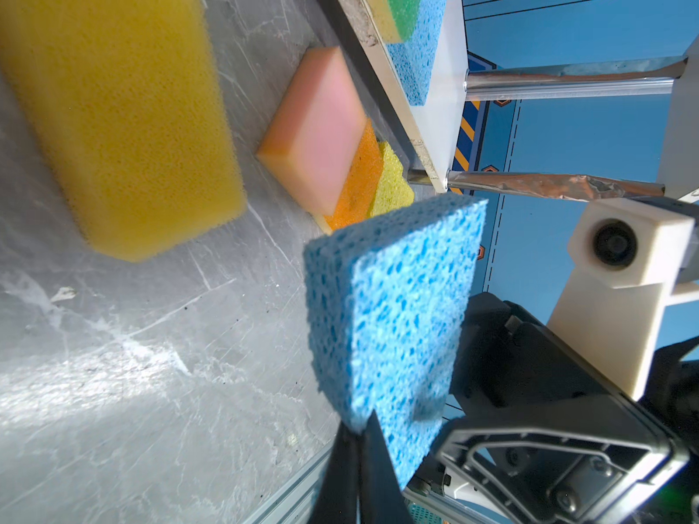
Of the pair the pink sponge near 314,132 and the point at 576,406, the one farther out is the pink sponge near 314,132.
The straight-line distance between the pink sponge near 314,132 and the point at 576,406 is 20.8 centimetres.
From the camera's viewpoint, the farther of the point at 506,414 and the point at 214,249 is the point at 214,249.
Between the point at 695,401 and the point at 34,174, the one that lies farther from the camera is the point at 695,401.
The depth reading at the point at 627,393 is 13.3 centimetres.
